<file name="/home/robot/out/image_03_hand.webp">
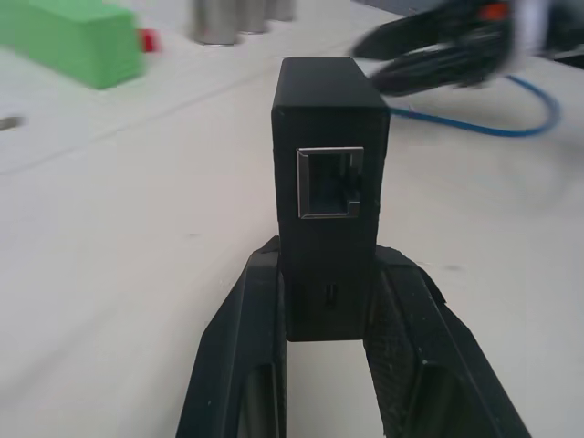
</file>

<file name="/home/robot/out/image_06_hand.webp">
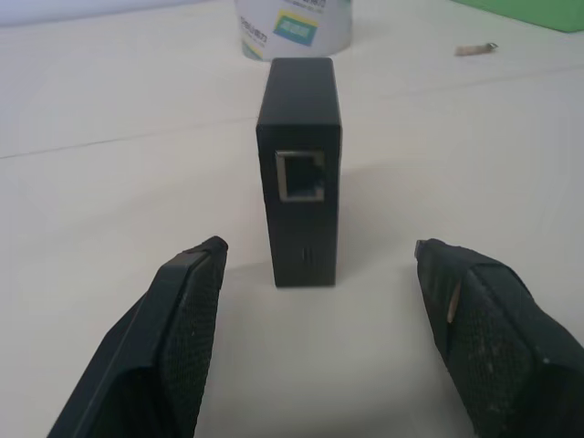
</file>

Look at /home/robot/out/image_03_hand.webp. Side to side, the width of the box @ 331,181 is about 21 mm.
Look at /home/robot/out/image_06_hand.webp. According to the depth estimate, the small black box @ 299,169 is 87 mm from the camera.
